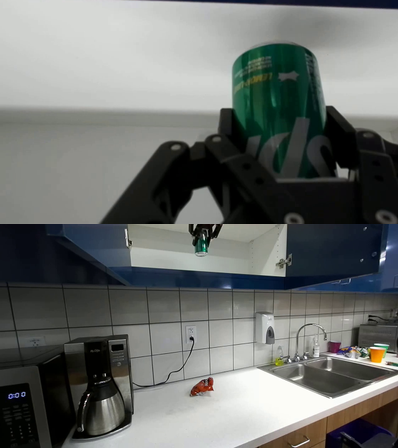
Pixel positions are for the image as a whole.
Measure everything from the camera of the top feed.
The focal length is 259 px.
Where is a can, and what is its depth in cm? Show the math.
Position in the image: (278, 92)
Edge pixels: (235, 118), (325, 106)
Span in pixels = √((325 − 235)² + (118 − 106)²) = 91 px
Real span ≈ 5.2 cm
Depth = focal length × real span ÷ span in pixels = 259 × 5.2 ÷ 91 = 14.8 cm
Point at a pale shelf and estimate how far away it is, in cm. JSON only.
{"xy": [124, 57], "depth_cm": 29.3}
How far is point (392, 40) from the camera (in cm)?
26.2
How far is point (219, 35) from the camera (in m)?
0.259
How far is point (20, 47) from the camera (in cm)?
27.9
